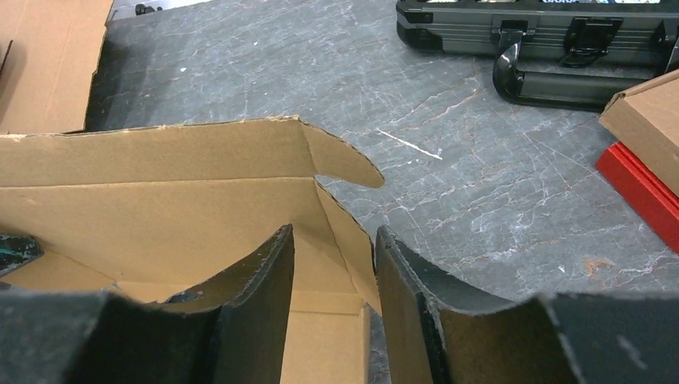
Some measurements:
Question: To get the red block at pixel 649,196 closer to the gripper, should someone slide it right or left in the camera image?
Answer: Left

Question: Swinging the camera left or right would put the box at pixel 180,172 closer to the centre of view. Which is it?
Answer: Left

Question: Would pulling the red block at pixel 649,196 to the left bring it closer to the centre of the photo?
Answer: Yes

